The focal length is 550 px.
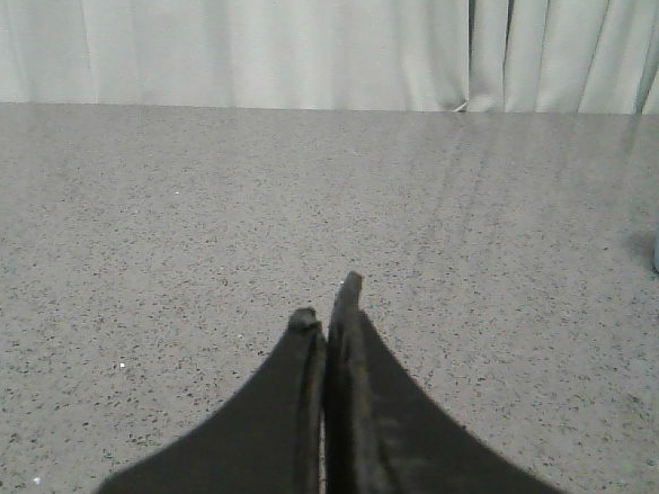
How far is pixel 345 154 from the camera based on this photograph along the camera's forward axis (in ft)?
2.14

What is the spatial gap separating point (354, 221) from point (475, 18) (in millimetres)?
415

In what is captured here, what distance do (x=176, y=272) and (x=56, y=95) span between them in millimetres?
474

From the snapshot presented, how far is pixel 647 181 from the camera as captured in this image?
2.030 ft

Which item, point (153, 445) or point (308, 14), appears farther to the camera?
point (308, 14)

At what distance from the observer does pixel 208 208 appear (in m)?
0.52

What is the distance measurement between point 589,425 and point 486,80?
1.972 feet

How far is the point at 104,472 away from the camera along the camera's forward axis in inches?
10.98

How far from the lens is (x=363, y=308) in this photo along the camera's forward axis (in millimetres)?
398

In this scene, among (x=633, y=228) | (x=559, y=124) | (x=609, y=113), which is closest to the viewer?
(x=633, y=228)

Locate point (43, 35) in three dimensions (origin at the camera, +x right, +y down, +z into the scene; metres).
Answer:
(-0.369, -0.274, 0.712)

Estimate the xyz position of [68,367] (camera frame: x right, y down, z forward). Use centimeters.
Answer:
(-15.6, 7.2, 33.8)

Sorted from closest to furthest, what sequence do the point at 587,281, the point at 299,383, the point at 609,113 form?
1. the point at 299,383
2. the point at 587,281
3. the point at 609,113

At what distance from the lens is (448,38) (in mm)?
759

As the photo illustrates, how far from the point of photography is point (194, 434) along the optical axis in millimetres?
71

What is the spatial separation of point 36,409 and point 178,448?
28.9cm

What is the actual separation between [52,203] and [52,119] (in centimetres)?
24.3

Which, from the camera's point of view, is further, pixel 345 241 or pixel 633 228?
pixel 633 228

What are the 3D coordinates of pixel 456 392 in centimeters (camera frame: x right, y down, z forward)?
(7.6, 8.6, 33.3)

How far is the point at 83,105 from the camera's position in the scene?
30.01 inches

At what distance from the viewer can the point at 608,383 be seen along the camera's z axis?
0.34 m

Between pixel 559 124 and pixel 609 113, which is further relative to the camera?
pixel 609 113

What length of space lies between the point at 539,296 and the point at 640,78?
0.60 metres
